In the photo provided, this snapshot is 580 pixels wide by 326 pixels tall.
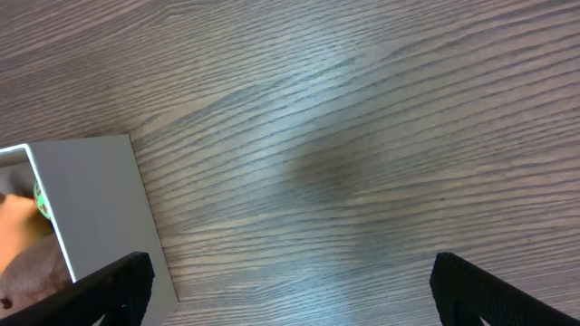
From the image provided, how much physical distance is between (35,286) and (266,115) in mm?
220

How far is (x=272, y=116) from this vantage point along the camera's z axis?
0.889ft

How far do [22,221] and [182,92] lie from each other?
7.05 inches

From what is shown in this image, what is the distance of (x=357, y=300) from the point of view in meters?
0.290

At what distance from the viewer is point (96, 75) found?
284mm

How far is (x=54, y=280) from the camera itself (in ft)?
0.715

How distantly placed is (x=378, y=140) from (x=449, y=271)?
190 millimetres

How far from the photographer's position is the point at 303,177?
277 millimetres

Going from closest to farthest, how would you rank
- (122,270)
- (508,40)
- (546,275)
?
(122,270) < (508,40) < (546,275)

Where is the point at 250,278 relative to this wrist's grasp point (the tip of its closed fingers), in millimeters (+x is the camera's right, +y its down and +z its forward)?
(-37, 84, 204)

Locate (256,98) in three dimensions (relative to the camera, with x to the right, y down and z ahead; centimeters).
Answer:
(-2.9, -5.8, 27.0)

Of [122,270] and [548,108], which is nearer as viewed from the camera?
[122,270]

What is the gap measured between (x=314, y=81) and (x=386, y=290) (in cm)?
21.1

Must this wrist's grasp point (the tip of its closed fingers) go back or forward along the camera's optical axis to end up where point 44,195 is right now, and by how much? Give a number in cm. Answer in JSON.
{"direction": "forward", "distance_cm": 9.6}

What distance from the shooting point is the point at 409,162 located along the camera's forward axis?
26.4 centimetres

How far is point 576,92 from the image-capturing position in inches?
9.47

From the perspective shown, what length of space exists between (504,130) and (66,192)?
0.350 metres

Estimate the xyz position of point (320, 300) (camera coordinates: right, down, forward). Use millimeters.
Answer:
(33, 139, 294)

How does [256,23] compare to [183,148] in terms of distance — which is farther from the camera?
[183,148]

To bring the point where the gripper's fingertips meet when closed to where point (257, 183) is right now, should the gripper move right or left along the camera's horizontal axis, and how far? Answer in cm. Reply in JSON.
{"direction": "left", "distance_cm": 2.8}

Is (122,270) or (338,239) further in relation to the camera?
(338,239)

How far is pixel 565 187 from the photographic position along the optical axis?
253mm

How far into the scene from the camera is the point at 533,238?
0.262 m

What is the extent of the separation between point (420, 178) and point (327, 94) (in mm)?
114

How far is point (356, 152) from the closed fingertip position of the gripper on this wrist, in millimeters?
189

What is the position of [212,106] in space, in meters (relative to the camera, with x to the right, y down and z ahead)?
(-0.070, -0.052, 0.276)

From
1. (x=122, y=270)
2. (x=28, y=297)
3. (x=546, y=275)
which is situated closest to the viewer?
(x=122, y=270)
